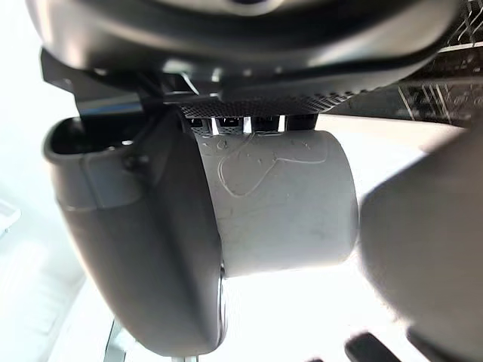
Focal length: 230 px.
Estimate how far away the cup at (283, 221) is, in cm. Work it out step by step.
True span ≈ 5.4 cm
Opposite edges: (272, 134), (289, 269)
Apparent span = √((289 - 272)² + (269 - 134)²) = 136 px
Depth = focal length × true span / apparent span = 230 × 5.4 / 136 = 9.1 cm
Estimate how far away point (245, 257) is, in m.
0.085
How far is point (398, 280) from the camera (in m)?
0.110
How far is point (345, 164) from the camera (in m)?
0.091
